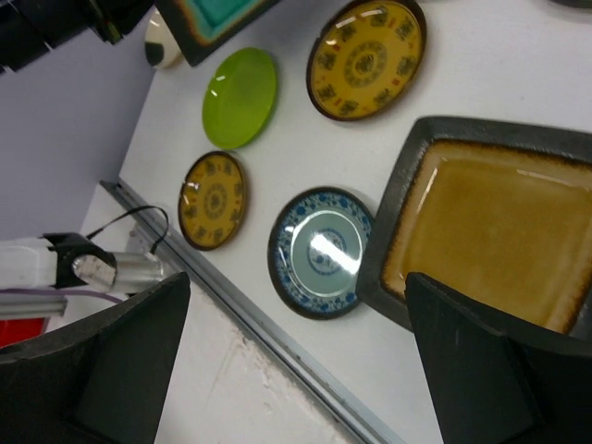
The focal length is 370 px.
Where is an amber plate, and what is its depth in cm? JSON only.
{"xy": [366, 55], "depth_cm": 41.5}
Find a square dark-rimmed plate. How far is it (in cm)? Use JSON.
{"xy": [486, 208], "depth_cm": 31.7}
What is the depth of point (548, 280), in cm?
28.3
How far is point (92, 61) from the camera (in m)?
0.67
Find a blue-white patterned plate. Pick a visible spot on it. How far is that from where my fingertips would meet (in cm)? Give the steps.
Where the fingertips would meet: at (295, 281), depth: about 14.9 cm
Blue-white patterned plate: at (319, 236), depth: about 42.6 cm
Forward = object depth - fingertip depth = 42.6 - 14.9 = 27.7 cm
Right of the fingertips: about 2.4 cm
Down from the fingertips: about -0.9 cm
Straight-line distance = sqrt(forward^2 + right^2 + down^2) = sqrt(27.7^2 + 2.4^2 + (-0.9)^2) = 27.8 cm
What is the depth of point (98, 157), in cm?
75.3
